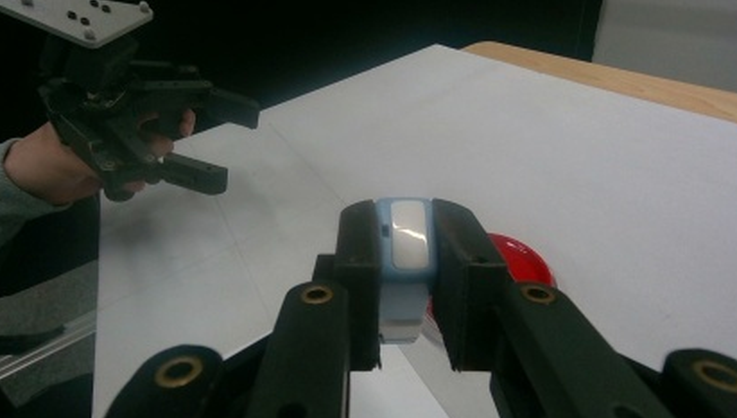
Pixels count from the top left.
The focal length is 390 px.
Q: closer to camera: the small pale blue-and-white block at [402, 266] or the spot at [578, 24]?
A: It's the small pale blue-and-white block at [402, 266].
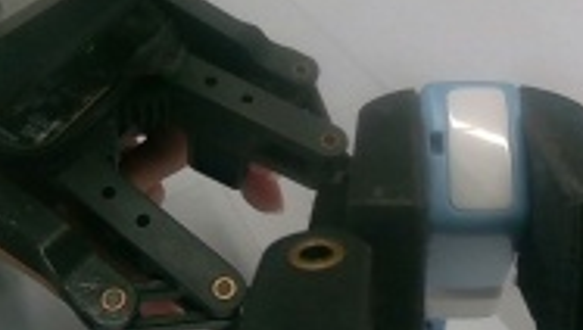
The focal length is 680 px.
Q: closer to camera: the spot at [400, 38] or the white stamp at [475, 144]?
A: It's the white stamp at [475, 144].
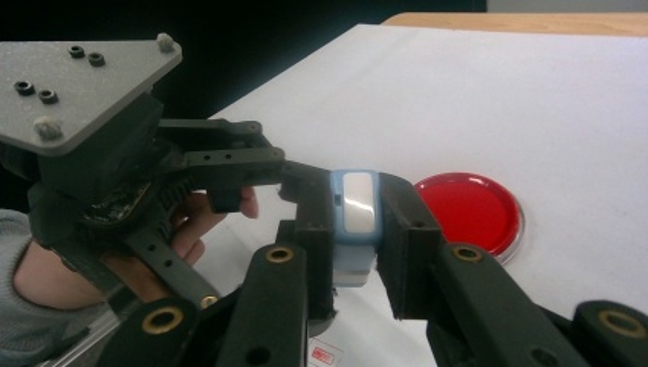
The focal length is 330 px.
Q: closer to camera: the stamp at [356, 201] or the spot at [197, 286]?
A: It's the stamp at [356, 201].
